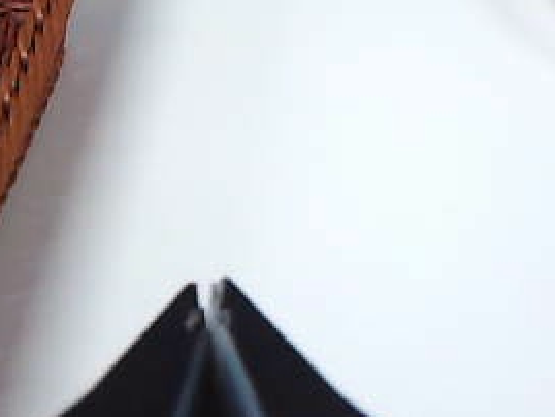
The camera depth at the surface at (159,133) is 38.3 centimeters.
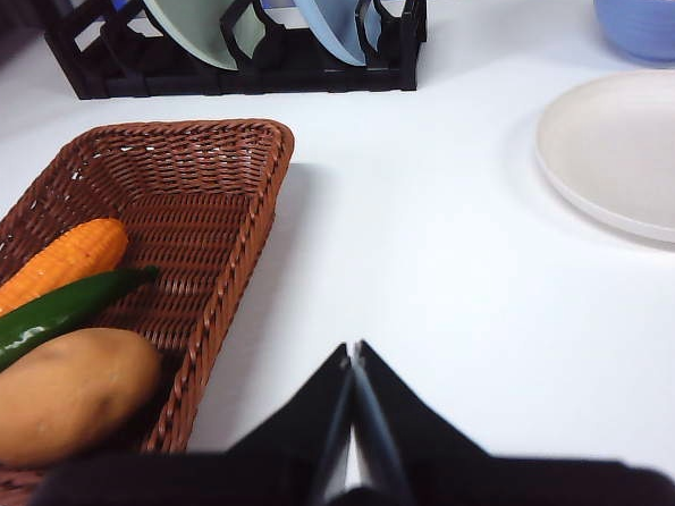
The camera depth at the dark green cucumber near (50,315) is 29.5 centimeters.
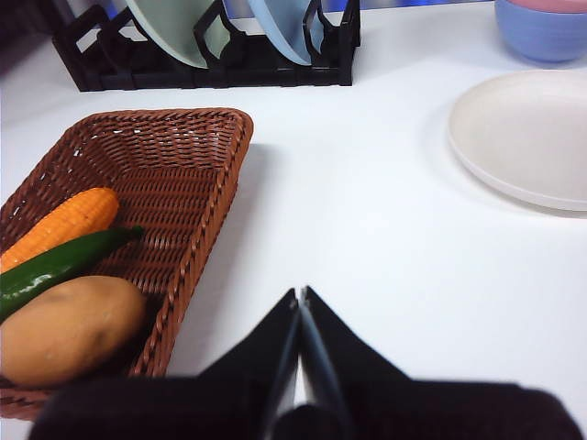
The camera depth at the white plate near (523,148) is 40.1 centimeters.
